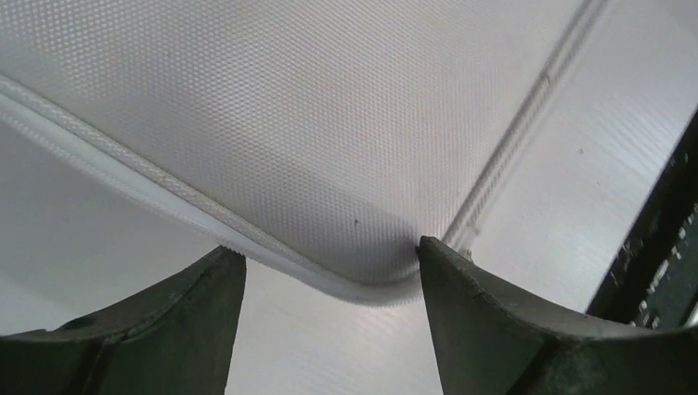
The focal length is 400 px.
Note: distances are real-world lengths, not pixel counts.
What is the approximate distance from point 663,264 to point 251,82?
1.084 ft

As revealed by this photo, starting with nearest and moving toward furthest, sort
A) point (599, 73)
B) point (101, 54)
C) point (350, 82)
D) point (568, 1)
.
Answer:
1. point (101, 54)
2. point (350, 82)
3. point (568, 1)
4. point (599, 73)

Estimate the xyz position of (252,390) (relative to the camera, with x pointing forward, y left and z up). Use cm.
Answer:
(22.9, 5.6, -11.2)

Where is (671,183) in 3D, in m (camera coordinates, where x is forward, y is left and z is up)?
(0.306, -0.243, 0.011)

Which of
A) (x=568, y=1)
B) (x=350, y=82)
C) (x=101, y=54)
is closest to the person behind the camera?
(x=101, y=54)

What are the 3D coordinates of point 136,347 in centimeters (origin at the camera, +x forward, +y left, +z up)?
(6.7, 3.7, -2.6)

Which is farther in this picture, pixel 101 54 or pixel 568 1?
pixel 568 1

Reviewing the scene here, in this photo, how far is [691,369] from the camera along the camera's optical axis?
0.133 ft

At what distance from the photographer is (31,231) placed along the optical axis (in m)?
0.195

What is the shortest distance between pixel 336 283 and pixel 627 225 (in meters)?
0.257

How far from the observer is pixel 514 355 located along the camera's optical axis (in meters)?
0.072

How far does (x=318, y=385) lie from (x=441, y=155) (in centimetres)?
16.5

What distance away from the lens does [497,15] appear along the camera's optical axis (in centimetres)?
15.1

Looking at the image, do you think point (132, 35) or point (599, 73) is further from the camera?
point (599, 73)

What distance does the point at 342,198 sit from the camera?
0.139 m

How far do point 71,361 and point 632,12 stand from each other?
0.361 metres

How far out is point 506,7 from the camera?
15.1 centimetres

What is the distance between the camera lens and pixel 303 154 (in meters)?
0.133

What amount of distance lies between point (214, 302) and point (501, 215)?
0.681 ft

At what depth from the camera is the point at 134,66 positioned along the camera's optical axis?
0.385 feet

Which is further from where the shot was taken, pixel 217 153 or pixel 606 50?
pixel 606 50

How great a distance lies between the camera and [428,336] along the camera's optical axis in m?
0.256

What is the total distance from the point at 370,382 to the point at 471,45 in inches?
7.89
